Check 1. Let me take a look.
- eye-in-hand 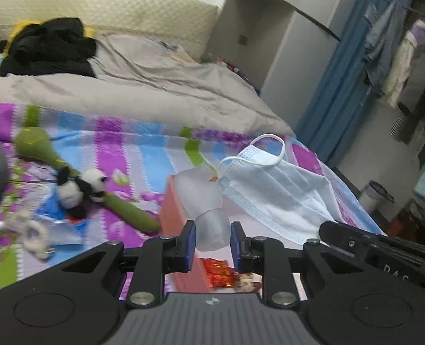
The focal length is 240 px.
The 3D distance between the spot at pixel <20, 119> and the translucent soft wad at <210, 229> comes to 636 millimetres.
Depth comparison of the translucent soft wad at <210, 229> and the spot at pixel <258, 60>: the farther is the spot at pixel <258, 60>.
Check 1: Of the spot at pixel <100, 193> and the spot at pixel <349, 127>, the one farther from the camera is the spot at pixel <349, 127>.
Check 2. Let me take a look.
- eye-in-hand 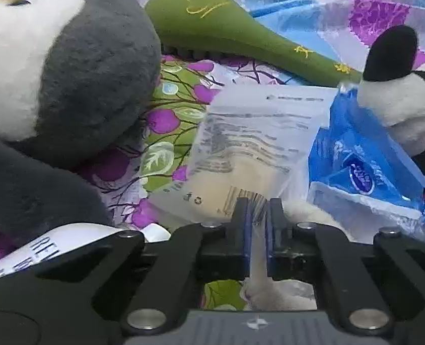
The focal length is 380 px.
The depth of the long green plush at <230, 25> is 322 millimetres.
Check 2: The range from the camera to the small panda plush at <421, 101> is 185 millimetres.
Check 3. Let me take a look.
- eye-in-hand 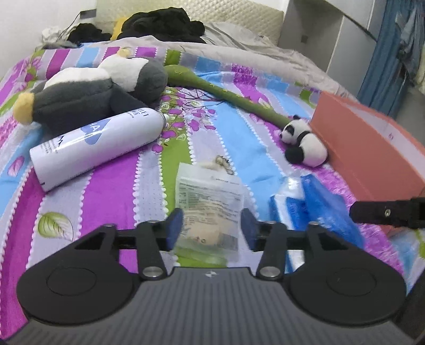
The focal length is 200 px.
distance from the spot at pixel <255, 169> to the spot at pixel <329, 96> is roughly 243 millimetres
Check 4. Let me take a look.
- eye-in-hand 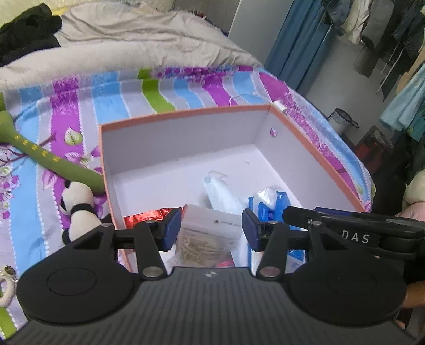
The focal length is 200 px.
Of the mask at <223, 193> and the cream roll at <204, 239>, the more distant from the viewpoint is the mask.
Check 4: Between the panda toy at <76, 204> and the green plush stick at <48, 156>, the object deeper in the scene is the green plush stick.
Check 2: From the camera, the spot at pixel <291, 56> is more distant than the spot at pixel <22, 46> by 139 millimetres.
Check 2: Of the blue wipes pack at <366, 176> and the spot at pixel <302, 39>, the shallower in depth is the blue wipes pack at <366, 176>.
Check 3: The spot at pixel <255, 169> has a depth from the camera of 289 millimetres.
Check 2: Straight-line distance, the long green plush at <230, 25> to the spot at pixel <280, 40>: 48 millimetres.
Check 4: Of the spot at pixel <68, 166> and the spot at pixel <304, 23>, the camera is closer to the spot at pixel <68, 166>.
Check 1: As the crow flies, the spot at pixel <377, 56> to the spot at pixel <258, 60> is 1091 millimetres.
